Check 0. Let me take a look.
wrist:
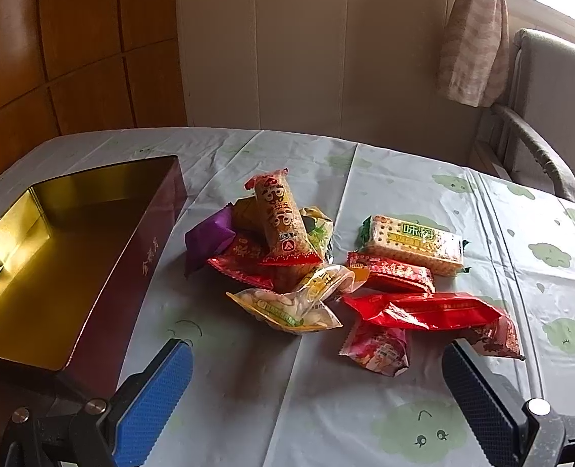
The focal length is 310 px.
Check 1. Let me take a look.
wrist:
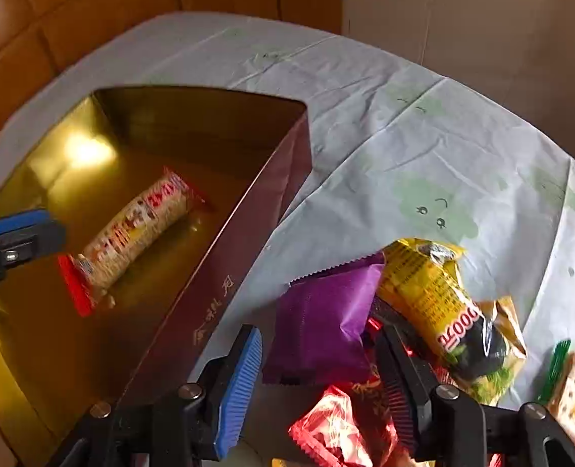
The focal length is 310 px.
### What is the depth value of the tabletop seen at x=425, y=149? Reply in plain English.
Maybe 225 millimetres.

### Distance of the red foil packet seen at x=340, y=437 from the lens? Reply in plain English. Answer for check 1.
The camera is 106 millimetres from the red foil packet seen at x=340, y=437.

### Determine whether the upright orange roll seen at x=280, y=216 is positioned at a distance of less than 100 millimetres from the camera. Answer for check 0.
no

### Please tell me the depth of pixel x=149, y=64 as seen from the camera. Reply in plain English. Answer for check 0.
Looks like 1134 millimetres.

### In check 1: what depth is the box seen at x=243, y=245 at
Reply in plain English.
Approximately 165 millimetres.

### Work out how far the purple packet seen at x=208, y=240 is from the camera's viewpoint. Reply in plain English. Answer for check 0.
Looks like 246 millimetres.

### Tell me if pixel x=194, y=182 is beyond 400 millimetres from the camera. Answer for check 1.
no

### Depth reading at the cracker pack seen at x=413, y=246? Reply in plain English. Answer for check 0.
The cracker pack seen at x=413, y=246 sits about 260 millimetres away.

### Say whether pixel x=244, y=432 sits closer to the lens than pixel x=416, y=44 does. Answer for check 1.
yes

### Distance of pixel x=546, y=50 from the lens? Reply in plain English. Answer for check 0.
628 millimetres from the camera.

